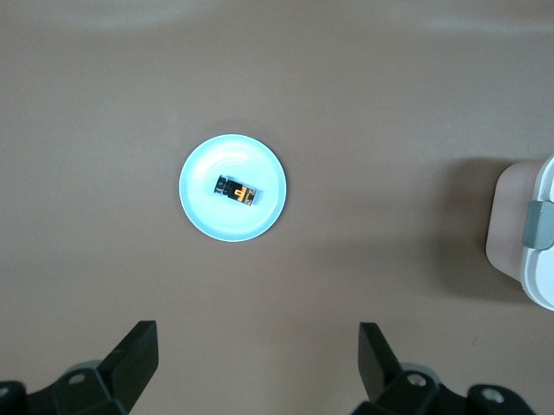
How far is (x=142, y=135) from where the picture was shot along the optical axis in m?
0.604

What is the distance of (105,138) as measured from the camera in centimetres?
60.5

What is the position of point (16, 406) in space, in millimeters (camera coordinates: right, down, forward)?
(-73, 56, 95)

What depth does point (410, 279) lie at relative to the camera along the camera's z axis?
2.043 ft

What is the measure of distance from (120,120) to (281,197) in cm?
31.3

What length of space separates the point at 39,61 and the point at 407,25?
637 mm

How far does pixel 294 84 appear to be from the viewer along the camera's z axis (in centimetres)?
59.3

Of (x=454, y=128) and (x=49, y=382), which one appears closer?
(x=454, y=128)

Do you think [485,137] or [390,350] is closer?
[390,350]

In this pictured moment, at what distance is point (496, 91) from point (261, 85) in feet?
1.340

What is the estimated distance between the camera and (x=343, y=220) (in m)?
0.614

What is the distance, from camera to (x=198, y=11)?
0.584m

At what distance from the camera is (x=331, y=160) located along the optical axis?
0.605 metres

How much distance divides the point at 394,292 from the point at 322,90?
1.268ft

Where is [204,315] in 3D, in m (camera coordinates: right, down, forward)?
(-0.135, 0.201, 0.634)

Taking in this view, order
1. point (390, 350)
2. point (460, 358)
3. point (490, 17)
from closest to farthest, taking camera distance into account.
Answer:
point (390, 350), point (490, 17), point (460, 358)

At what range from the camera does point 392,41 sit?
0.584m

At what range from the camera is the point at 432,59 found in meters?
0.586

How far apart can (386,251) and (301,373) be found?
11.05 inches

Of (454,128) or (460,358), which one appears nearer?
(454,128)

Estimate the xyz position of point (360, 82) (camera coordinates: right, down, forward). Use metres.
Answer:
(0.145, -0.216, 0.591)

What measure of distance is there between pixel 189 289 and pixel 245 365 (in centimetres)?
18.1

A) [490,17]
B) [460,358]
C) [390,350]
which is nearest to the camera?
[390,350]
